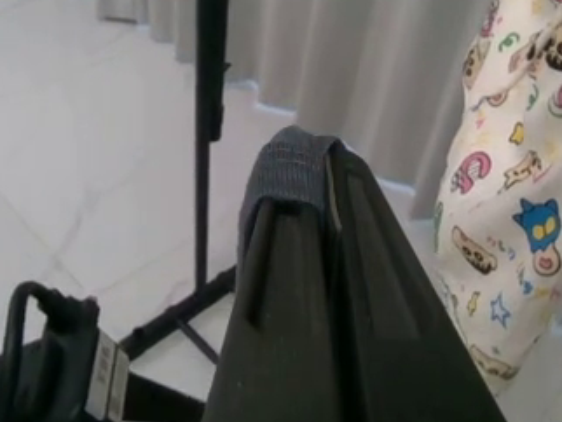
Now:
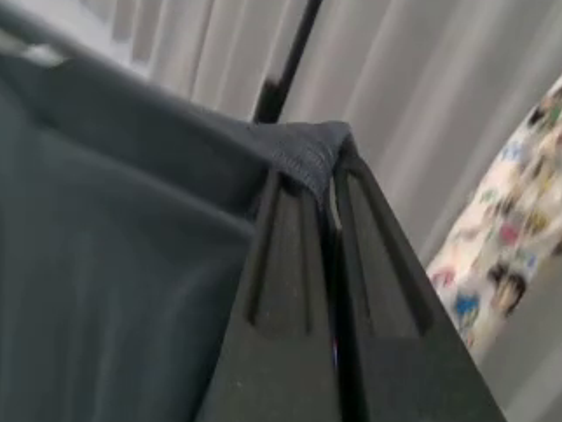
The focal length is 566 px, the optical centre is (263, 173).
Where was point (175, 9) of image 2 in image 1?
out of view
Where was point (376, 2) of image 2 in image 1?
out of view
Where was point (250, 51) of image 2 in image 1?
out of view
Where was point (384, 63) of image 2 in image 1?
out of view
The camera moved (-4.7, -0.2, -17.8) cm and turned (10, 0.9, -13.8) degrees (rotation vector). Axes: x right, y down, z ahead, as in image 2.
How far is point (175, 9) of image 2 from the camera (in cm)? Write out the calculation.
Match in image 1: out of view, so can't triangulate
Depth by eye ≈ 220.4 cm
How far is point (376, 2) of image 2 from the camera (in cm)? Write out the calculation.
Match in image 1: out of view, so can't triangulate
Depth by eye ≈ 149.8 cm
